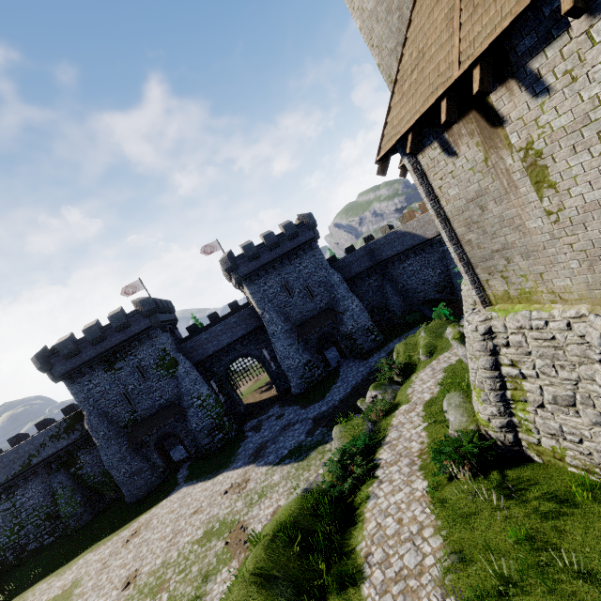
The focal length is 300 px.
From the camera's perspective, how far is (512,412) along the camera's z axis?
364 inches

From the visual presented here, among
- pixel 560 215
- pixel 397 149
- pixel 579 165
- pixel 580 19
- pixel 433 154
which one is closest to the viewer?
pixel 580 19

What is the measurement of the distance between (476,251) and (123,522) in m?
34.0

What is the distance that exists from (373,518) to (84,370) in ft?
101

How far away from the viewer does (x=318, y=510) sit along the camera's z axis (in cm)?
1125

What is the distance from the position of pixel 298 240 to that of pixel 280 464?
73.9 feet

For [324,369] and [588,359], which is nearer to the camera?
[588,359]

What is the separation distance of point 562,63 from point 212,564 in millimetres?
22742

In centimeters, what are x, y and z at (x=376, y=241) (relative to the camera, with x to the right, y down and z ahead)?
(913, -709, 3628)

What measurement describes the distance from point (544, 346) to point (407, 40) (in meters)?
8.86

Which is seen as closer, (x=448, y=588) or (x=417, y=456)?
(x=448, y=588)

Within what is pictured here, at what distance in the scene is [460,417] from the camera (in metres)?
10.8

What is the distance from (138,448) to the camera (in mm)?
30375

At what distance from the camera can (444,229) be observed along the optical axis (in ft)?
29.7

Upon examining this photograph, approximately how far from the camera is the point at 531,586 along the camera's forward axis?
628 cm

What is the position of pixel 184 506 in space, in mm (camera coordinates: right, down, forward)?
(-8828, 15691, 22875)

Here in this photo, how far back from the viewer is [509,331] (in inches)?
329

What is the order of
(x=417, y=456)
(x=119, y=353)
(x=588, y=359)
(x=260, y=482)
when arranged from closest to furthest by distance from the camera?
(x=588, y=359)
(x=417, y=456)
(x=260, y=482)
(x=119, y=353)

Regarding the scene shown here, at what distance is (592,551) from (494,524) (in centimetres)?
188

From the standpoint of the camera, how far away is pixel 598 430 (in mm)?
7078

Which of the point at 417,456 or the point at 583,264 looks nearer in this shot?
the point at 583,264

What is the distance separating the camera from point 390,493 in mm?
10539

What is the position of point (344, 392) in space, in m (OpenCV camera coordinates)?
(3.97, 8.41, 27.33)
